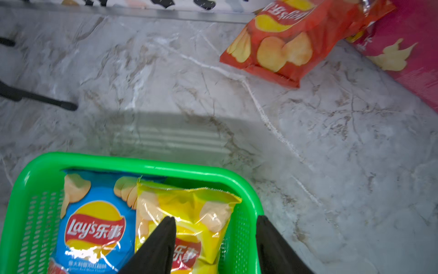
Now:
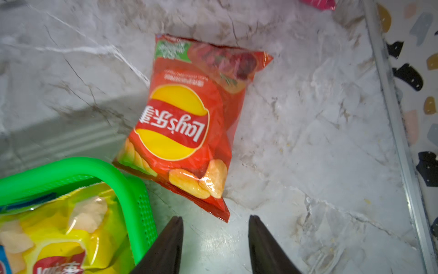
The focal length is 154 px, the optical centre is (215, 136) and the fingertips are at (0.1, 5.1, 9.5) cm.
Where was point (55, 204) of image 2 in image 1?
[183, 192]
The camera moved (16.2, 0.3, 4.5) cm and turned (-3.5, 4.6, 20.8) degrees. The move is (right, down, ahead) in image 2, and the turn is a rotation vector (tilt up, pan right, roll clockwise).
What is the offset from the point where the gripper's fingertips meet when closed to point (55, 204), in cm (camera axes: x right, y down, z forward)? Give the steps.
Same point in image 1: (183, 192)
Lens distortion: small
Without the rotation = (183, 192) rotated by (3.5, -4.6, -20.8) degrees = (191, 192)
Shift in x = 191 - 55 = 136 px
Pixels from centre = 191 - 215 = -24 px
Depth = (focal length × move right - pixels from centre × move ahead) / shift = (154 × 16.2 - (-24) × 4.5) / 136 = (2494.8 - (-108)) / 136 = 2602.8 / 136 = 19.1 cm
Right of the camera ≈ -20.0 cm
Down from the camera ≈ 7.9 cm
From the fingertips = (right, down, depth) - fingertips = (-20.0, 7.9, 19.1) - (0.1, 5.1, 9.5) = (-20.1, 2.8, 9.6) cm
Would the fingertips close on that exact spot? no
